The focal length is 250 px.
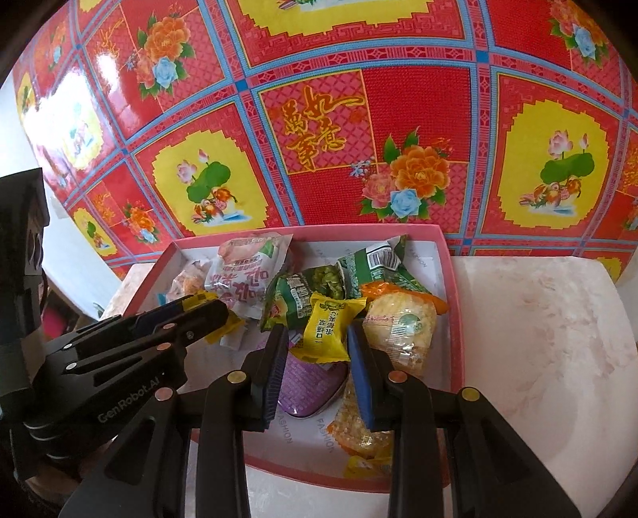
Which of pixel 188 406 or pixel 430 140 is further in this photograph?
pixel 430 140

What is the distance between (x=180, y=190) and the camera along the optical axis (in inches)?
7.65

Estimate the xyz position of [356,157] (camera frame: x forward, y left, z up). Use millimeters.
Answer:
(149, -24, 73)

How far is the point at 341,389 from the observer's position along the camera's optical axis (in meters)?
0.131

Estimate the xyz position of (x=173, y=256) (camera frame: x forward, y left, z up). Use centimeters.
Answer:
(25.1, 17.2, 1.3)

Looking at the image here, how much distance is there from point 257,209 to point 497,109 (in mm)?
197

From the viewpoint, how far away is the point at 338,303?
0.414ft

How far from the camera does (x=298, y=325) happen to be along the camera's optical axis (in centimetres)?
14.2

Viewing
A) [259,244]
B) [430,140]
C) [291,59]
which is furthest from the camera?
[259,244]

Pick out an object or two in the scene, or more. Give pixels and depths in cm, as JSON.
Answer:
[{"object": "pale corn-snack bag", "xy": [403, 331], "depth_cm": 11.3}, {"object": "purple packet", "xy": [311, 379], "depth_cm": 12.7}]

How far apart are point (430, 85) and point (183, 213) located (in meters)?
0.238

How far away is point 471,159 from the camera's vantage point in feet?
0.417

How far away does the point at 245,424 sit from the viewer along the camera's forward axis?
63 mm

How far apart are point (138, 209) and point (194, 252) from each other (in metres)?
0.089

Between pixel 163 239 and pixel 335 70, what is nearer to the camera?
pixel 335 70

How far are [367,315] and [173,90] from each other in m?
0.204

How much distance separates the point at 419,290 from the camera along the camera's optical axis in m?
0.134

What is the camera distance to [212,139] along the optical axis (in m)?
0.153
